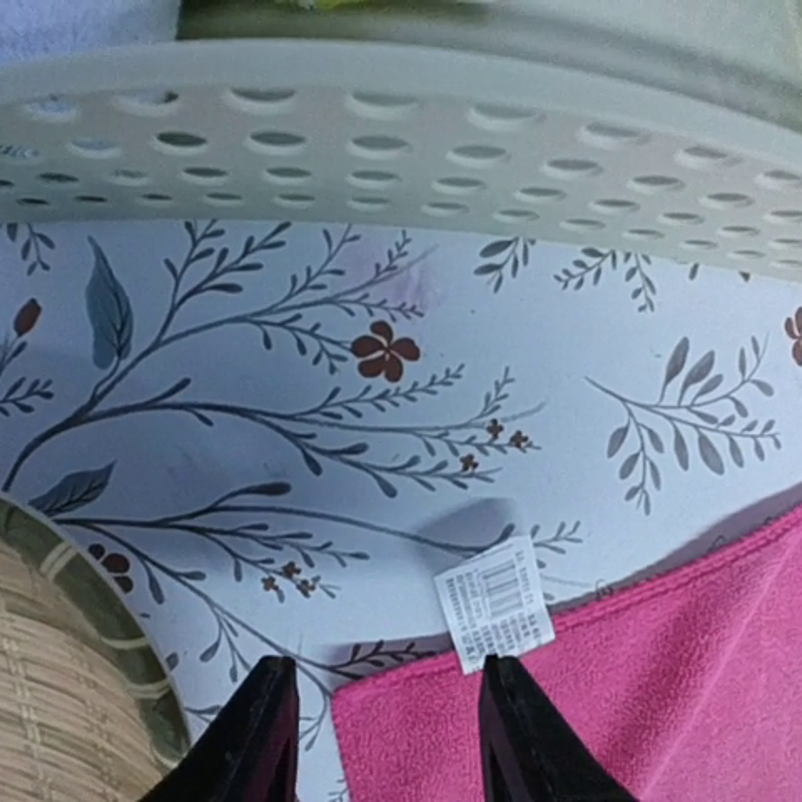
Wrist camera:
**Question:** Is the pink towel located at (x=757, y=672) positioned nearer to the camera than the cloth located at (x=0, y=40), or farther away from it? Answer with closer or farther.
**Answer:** Farther.

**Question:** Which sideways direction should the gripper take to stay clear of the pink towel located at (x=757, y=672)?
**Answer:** Left.

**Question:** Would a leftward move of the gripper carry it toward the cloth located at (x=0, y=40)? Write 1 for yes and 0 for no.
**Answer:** 1

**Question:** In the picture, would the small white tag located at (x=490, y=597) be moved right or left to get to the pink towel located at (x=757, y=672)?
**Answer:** Right.

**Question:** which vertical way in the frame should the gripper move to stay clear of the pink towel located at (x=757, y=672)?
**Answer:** Up.

